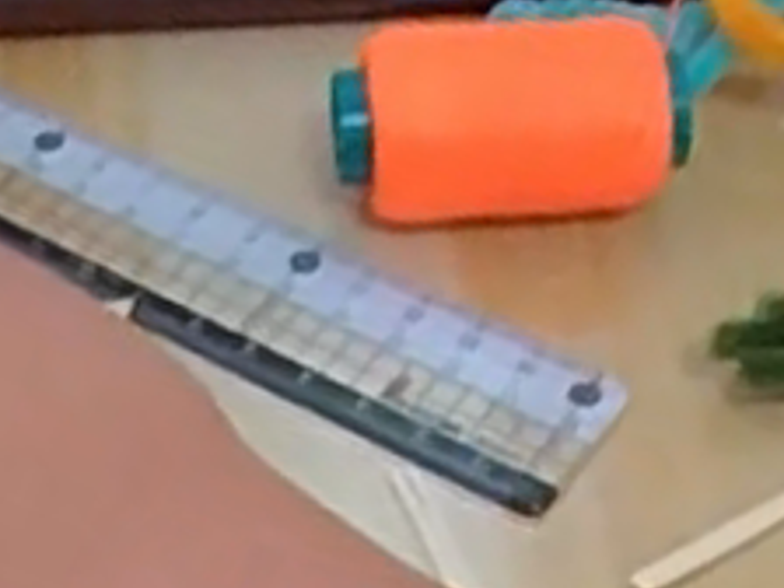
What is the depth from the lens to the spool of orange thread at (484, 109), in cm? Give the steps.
Opposite edges: (334, 125), (674, 118)
Physical size parallel to the image plane ≈ 5.4 cm
Size in pixels = √((674 − 334)² + (125 − 118)²) = 340 px
Focal length ≈ 2160 px
Distance from the camera = focal length × physical size ÷ size in pixels = 2160 × 5.4 ÷ 340 = 34.3 cm
